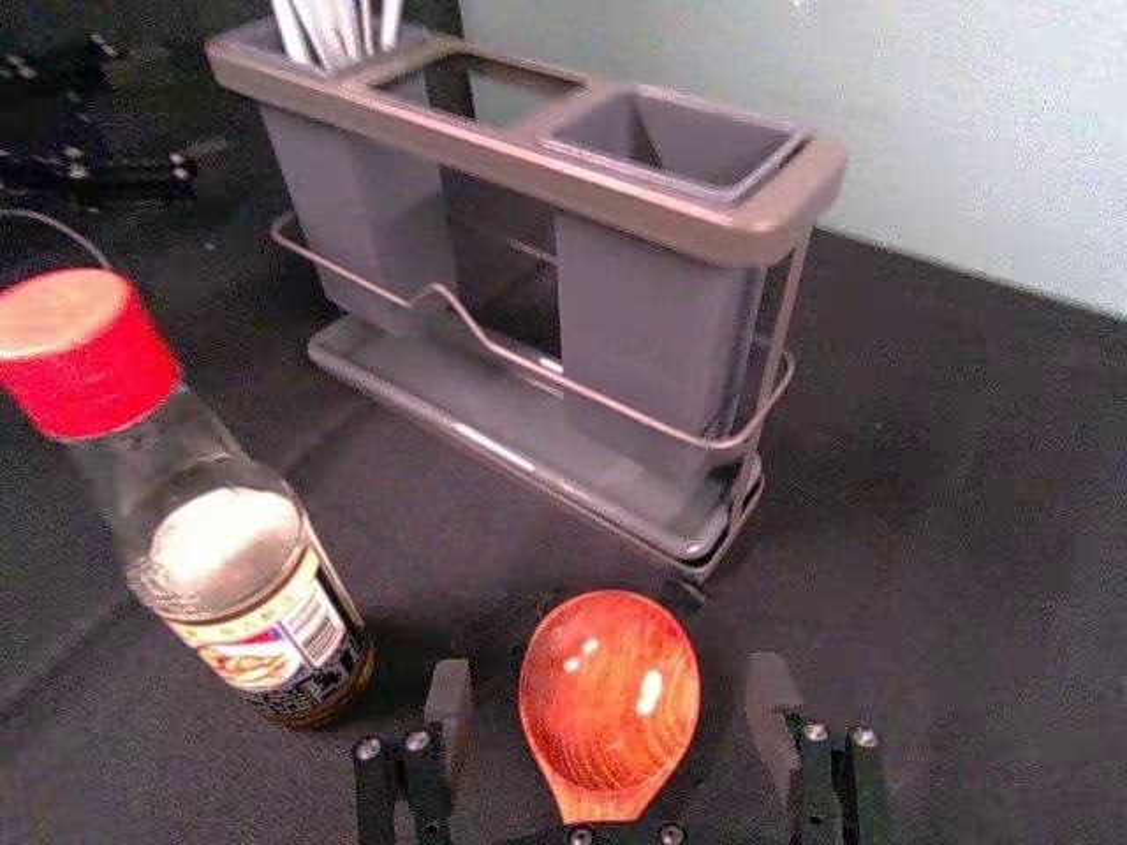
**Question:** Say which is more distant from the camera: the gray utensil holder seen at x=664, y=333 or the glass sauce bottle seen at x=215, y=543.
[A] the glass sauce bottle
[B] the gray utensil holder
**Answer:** B

